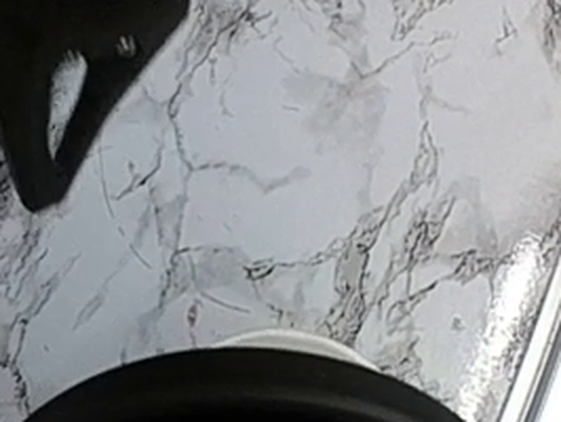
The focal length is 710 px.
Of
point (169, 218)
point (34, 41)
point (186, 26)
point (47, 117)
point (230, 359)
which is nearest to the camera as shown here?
point (230, 359)

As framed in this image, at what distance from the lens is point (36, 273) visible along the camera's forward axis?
1.015ft

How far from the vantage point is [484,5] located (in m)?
0.39

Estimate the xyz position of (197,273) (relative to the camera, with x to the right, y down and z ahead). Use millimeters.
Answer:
(-37, 28, 316)

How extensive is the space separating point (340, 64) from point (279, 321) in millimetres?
137

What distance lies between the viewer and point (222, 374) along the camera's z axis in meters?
0.08

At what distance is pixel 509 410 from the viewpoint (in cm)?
30.8

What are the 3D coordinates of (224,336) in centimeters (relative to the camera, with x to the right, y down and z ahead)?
(-2.4, 5.5, 30.7)

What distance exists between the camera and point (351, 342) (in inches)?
12.26

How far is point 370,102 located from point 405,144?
2.8 cm

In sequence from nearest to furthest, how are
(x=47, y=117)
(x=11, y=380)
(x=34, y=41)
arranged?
(x=34, y=41)
(x=47, y=117)
(x=11, y=380)

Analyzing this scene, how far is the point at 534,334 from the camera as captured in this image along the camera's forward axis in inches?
12.66

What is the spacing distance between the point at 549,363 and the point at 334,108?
0.16 m

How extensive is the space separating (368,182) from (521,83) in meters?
0.11

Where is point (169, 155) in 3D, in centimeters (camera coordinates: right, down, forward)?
(-5.2, -2.7, 33.5)

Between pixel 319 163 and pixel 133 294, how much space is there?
0.11 m

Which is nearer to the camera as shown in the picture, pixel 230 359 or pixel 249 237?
pixel 230 359

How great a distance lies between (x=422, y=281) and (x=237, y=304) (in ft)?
0.28

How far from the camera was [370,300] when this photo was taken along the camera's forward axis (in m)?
0.32

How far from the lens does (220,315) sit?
1.018ft

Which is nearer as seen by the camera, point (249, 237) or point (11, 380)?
point (11, 380)

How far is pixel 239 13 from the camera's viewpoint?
367mm

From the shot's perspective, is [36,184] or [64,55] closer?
[64,55]
